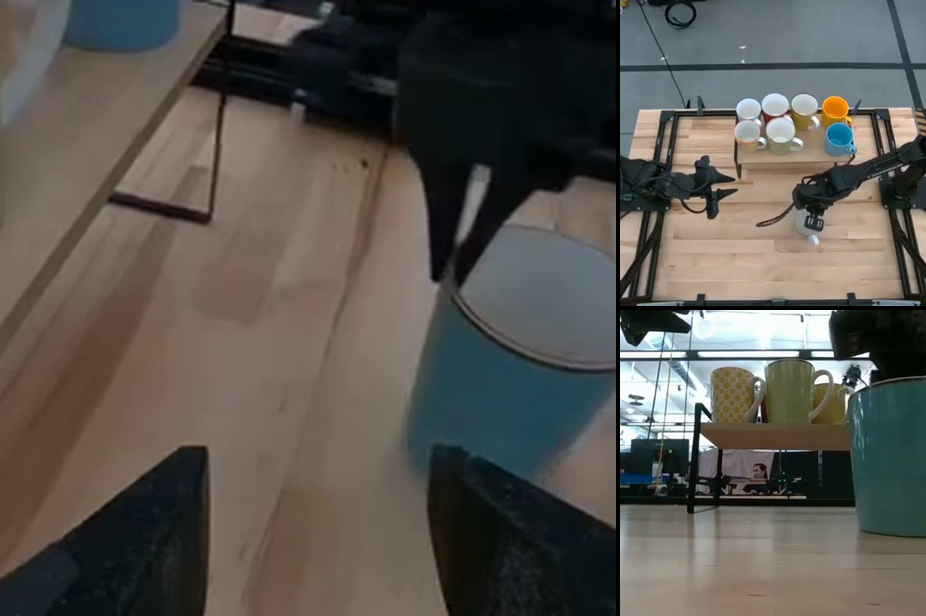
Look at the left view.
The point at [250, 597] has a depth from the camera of 13.9 inches.
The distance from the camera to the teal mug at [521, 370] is 13.0 inches.
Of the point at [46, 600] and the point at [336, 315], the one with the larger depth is the point at [336, 315].
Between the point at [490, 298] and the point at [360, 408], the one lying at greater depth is the point at [360, 408].
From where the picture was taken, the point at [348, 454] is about 16.6 inches away.
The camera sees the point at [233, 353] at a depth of 18.3 inches.
